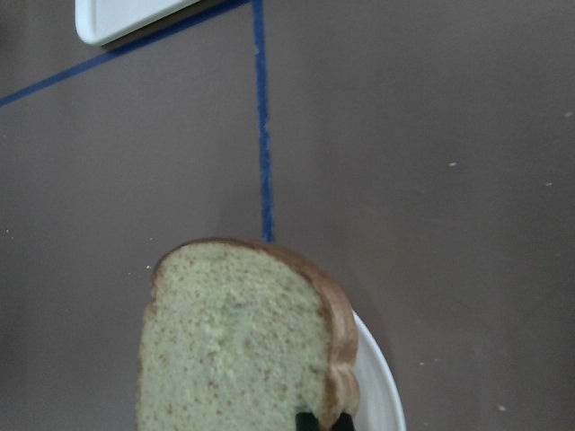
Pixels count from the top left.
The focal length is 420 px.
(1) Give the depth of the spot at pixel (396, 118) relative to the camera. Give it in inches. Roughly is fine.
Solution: The depth is 10 in.
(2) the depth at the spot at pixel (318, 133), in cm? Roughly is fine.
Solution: The spot at pixel (318, 133) sits about 28 cm away.
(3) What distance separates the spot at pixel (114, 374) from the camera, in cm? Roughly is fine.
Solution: Approximately 38 cm.
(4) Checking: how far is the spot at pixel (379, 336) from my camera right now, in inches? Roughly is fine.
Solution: Roughly 10 in from the viewpoint.
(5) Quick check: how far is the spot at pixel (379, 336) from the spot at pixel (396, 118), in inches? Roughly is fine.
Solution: Straight line: 5 in.
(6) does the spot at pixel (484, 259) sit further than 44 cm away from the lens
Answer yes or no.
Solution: No.
